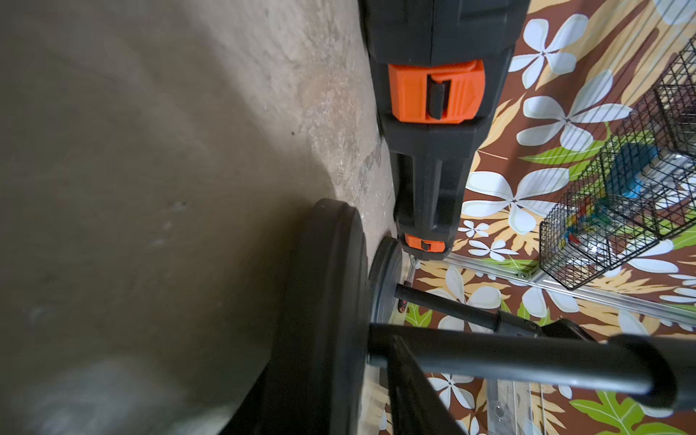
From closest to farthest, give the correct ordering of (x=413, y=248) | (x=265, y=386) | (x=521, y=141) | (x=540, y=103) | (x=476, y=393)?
(x=265, y=386) < (x=413, y=248) < (x=540, y=103) < (x=521, y=141) < (x=476, y=393)

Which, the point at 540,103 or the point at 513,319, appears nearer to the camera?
the point at 513,319

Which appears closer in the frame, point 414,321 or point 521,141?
point 521,141

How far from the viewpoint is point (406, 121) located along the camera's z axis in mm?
170

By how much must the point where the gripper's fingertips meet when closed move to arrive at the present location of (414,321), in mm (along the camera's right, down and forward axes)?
(249, 316, 790)

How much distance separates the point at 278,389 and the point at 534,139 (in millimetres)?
577

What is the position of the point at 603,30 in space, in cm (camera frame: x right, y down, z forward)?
(33.2, -22.1, 31.2)

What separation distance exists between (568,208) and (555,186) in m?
0.081

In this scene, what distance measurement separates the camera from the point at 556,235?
490mm

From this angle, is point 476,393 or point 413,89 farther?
point 476,393

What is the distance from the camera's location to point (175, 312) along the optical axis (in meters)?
0.067

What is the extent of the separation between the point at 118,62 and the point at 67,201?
2.6 cm

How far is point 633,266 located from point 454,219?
0.736 metres

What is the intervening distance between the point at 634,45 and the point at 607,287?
76.4 cm

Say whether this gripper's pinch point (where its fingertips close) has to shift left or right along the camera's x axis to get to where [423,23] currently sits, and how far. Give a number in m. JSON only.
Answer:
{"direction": "right", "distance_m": 0.037}

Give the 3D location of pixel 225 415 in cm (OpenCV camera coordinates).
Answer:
(-4.6, 7.2, 9.2)

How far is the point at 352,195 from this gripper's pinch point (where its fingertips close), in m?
0.098

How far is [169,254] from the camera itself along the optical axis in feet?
0.205

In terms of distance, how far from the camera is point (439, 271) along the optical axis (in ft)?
3.156

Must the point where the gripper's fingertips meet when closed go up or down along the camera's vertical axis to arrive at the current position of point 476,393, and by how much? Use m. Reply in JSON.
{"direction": "down", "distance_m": 0.459}

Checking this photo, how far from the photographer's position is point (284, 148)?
0.097 m

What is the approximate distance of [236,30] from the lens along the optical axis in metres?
0.068

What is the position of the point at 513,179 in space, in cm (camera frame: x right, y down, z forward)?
(38.2, -7.4, 55.5)

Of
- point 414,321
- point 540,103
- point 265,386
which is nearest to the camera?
point 265,386

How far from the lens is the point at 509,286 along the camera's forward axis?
0.876 metres

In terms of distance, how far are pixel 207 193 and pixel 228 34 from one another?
0.041m

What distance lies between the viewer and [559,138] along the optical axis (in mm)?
443
